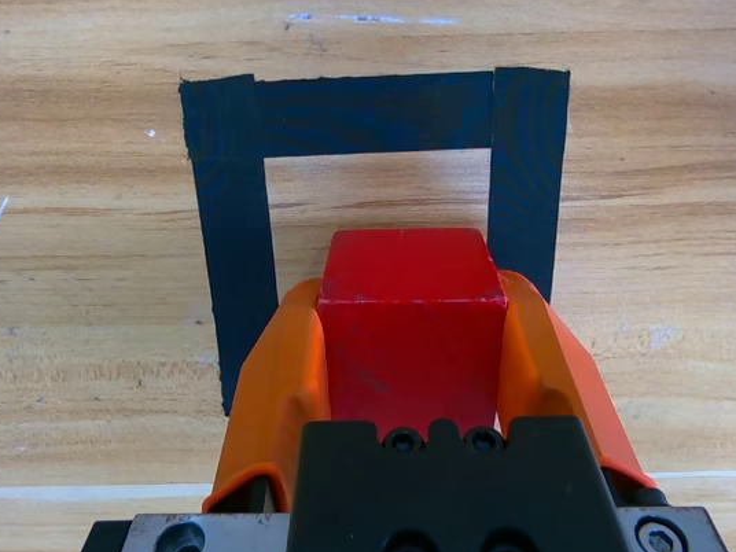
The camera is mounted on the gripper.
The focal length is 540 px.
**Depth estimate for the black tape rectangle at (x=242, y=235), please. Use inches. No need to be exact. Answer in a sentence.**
The range from the camera to the black tape rectangle at (x=242, y=235) is 6 in.

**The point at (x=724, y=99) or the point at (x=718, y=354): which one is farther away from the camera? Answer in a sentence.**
Checking the point at (x=724, y=99) against the point at (x=718, y=354), the farther from the camera turns out to be the point at (x=718, y=354).

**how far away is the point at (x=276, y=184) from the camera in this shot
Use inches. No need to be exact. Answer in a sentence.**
In camera coordinates, the point at (x=276, y=184) has a depth of 6 in.

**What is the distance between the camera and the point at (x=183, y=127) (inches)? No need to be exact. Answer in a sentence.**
The point at (x=183, y=127) sits 6 in from the camera.

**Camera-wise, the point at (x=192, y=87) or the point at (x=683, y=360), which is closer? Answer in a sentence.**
Of the point at (x=192, y=87) and the point at (x=683, y=360), the camera is closer to the point at (x=192, y=87).

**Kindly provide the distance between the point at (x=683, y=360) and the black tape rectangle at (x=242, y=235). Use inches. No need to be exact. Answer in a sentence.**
A string stretched from the point at (x=683, y=360) to the black tape rectangle at (x=242, y=235) would measure 6 in.

